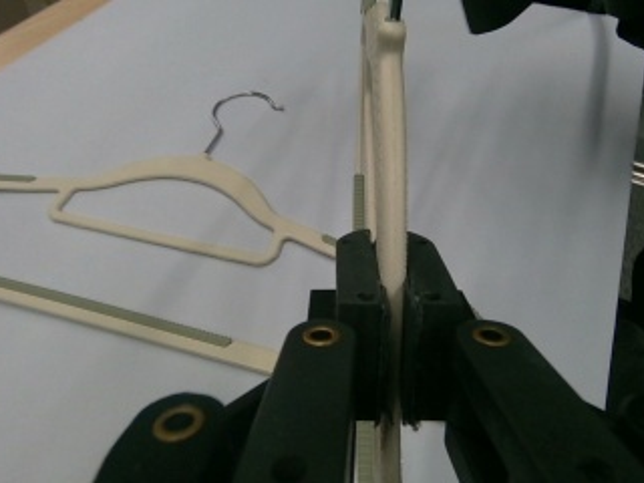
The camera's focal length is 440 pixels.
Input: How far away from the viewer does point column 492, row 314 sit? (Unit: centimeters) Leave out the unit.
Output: 22.5
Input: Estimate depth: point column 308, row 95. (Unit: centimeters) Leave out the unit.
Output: 34.5
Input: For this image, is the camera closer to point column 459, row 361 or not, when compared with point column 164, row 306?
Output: Yes.
